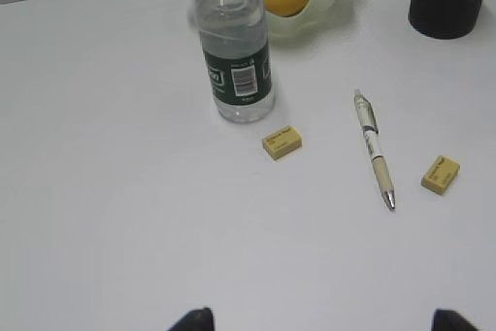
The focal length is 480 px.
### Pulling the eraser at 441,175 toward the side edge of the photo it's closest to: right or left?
right

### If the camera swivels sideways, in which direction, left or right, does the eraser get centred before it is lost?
right

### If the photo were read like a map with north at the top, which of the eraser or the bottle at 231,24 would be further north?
the bottle

